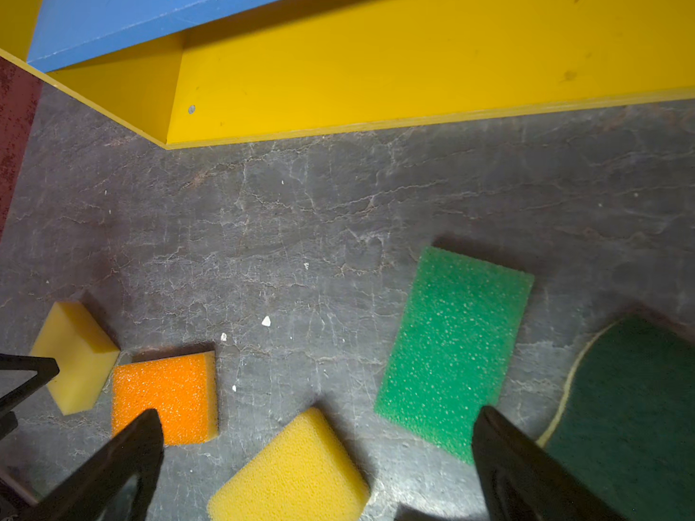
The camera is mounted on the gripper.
**Question:** Is the green sponge less than 7 cm from the gripper's fingertips? True or false?
**Answer:** False

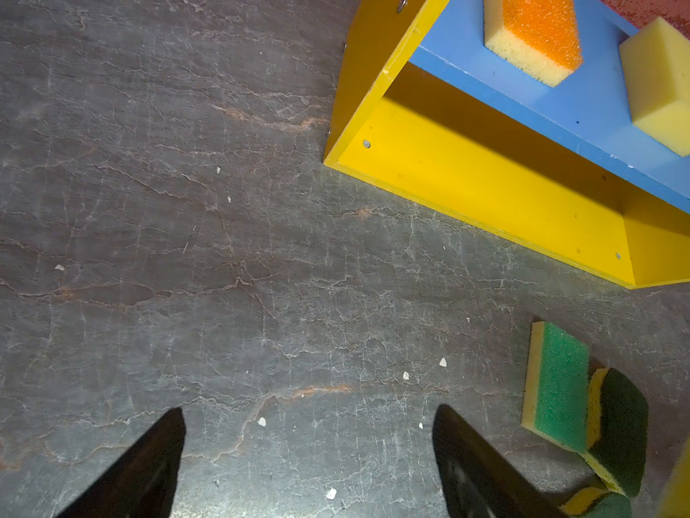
**Question:** Is the bright green-topped sponge at (556,385) less than 20 cm from the gripper's fingertips? True or false?
**Answer:** False

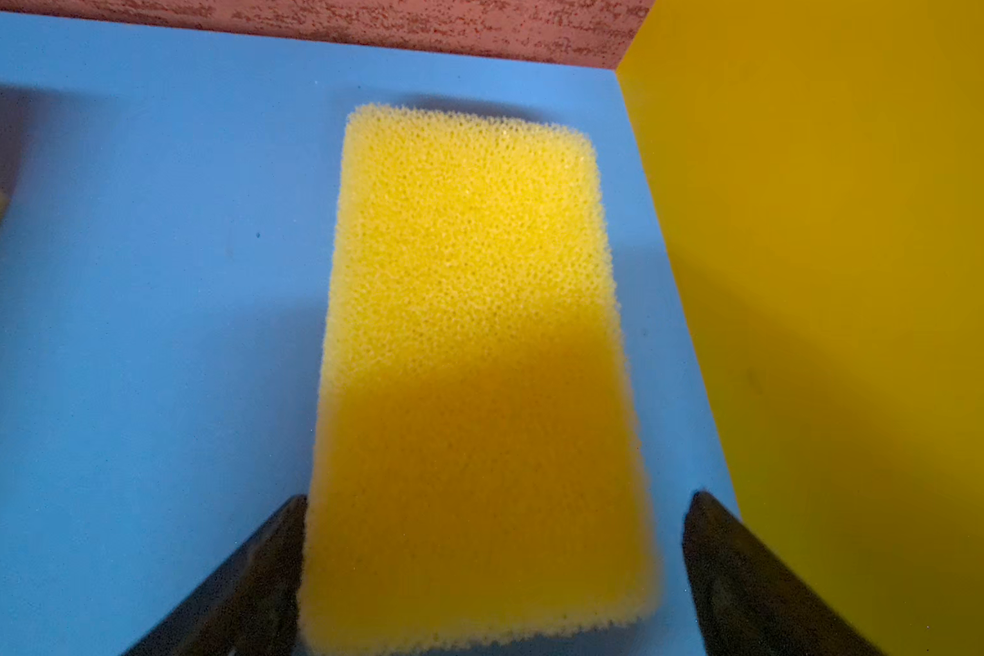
**Question:** Is the end yellow sponge at (471,330) less than 1.9 cm from the gripper's fingertips? True or false?
**Answer:** False

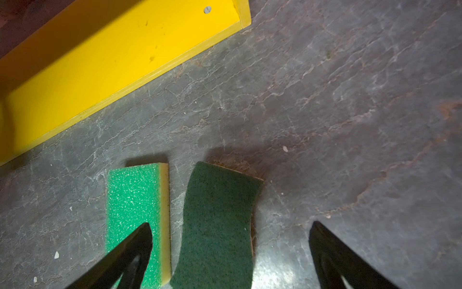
**Question:** Is the bright green-topped rectangular sponge at (132,195) less than 20 cm from the gripper's fingertips? True or false?
**Answer:** True

